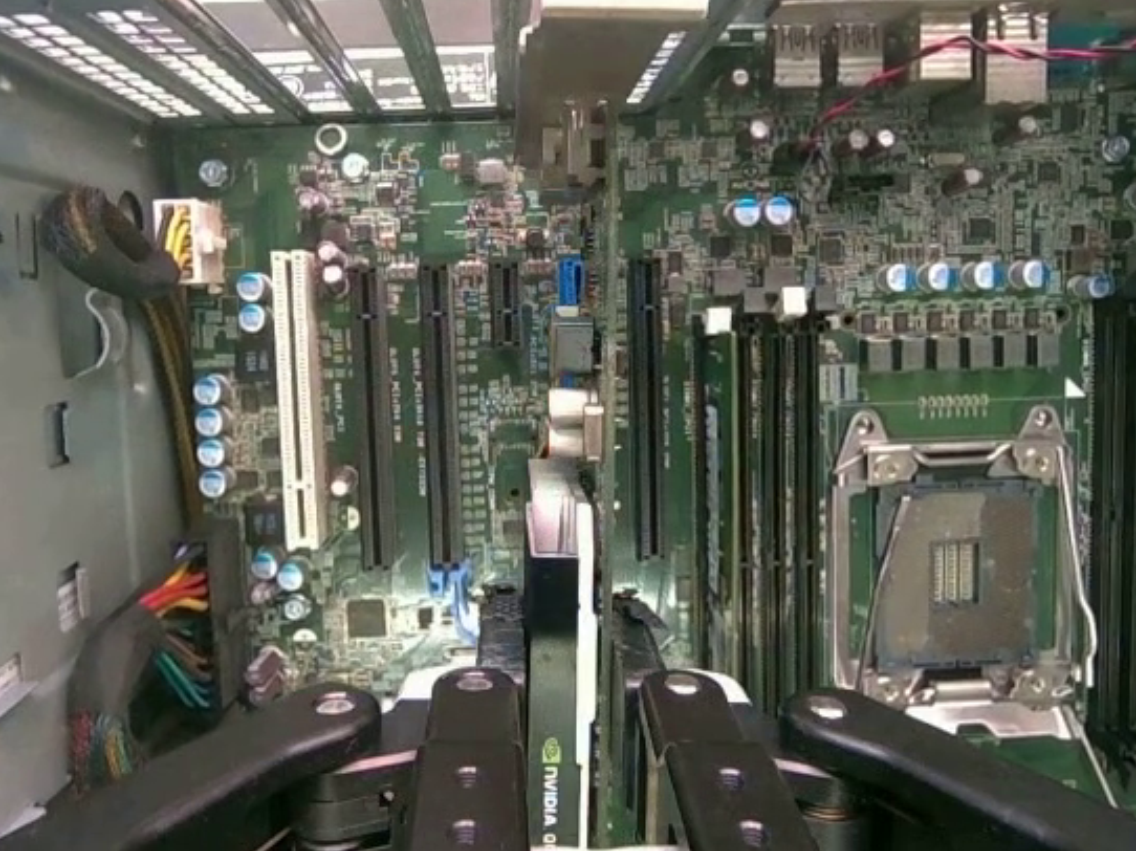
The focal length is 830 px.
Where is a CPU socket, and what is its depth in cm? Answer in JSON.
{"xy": [956, 583], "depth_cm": 25.4}
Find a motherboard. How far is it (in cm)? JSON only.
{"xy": [807, 344], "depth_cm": 24.6}
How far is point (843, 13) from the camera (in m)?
0.218
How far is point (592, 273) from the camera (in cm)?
24.5
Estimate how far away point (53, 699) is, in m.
0.181
